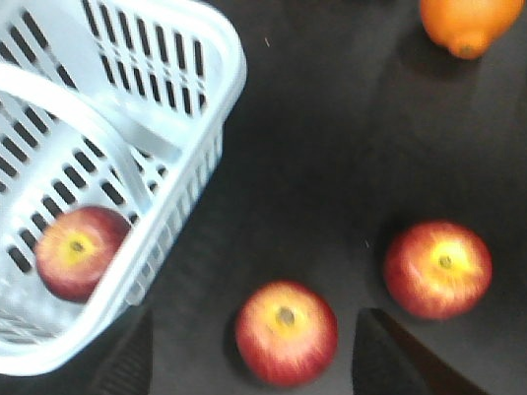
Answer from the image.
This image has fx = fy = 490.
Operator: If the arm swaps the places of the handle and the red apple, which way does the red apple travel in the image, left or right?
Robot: Left
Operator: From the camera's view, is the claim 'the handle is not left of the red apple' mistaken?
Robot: Yes
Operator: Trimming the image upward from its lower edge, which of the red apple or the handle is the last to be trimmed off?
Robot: The handle
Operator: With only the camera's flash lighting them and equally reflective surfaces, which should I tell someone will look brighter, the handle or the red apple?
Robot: The handle
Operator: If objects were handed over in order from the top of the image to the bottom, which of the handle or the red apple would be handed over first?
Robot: The handle
